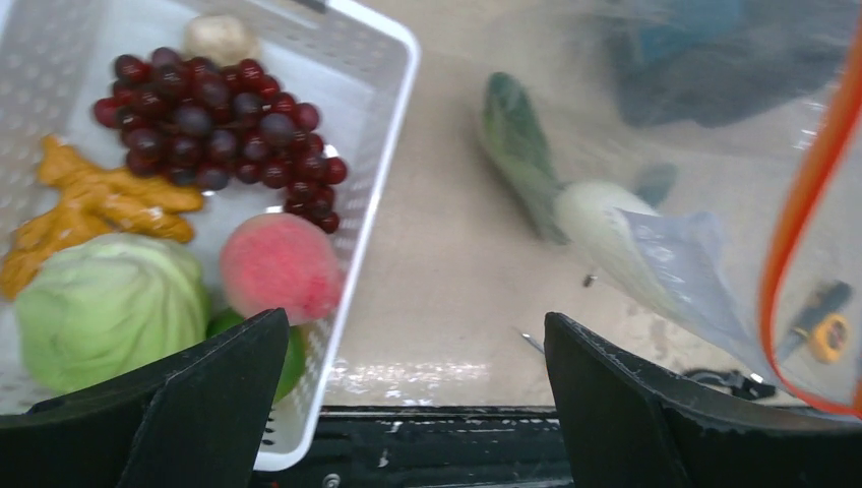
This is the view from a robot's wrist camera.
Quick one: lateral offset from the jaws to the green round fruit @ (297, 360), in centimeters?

9.0 centimeters left.

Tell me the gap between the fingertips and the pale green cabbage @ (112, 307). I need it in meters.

0.168 meters in a straight line.

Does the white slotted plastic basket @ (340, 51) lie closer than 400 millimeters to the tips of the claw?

Yes.

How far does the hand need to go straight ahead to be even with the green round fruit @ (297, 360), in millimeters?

63 millimeters in the pointing direction.

